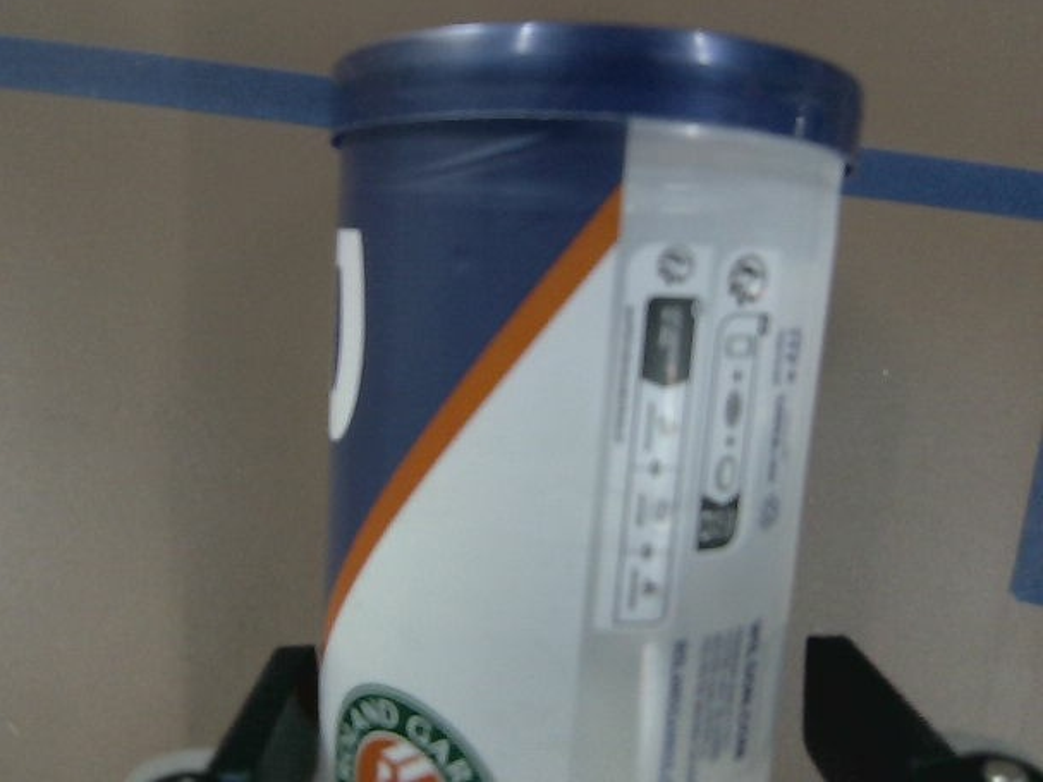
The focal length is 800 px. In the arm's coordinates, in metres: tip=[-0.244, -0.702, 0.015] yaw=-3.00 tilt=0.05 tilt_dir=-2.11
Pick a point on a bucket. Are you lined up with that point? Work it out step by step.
Bucket: at (597, 336)
Spot straight below the gripper: (550, 633)
Error right in the picture ≈ -0.001 m
Error up in the picture ≈ 0.067 m
Picture right, in the arm's axes = (cos(yaw), sin(yaw)) = (cos(-3.00), sin(-3.00)) = (-0.990, -0.141)
Picture up, in the arm's axes = (-sin(yaw), cos(yaw)) = (0.141, -0.990)
Move = error right × picture right + error up × picture up = -0.001 × (-0.990, -0.141) + 0.067 × (0.141, -0.990) = (0.010, -0.066) m
Target = tip + move = (-0.244, -0.702) + (0.010, -0.066) = (-0.234, -0.768) m
Length of the move = √(0.010² + (-0.066)²) = 0.067 m
Lined up (within 0.02 m)? 0.067 ≥ 0.02, so no
